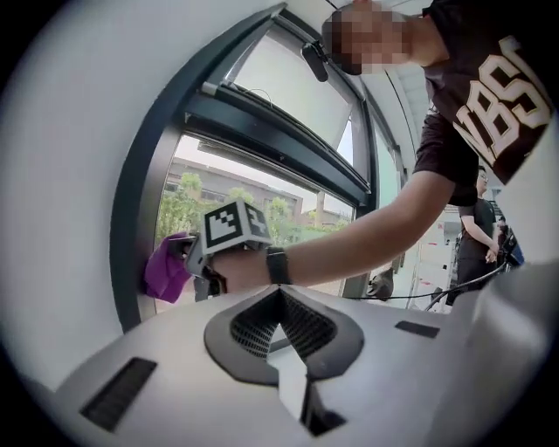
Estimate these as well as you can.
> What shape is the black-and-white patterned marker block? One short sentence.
It is shaped like a cube.
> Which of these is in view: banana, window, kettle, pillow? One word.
Window
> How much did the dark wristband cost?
Can't tell from the photo.
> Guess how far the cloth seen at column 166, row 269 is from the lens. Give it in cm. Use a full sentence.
The camera sees the cloth seen at column 166, row 269 at a depth of 18.9 cm.
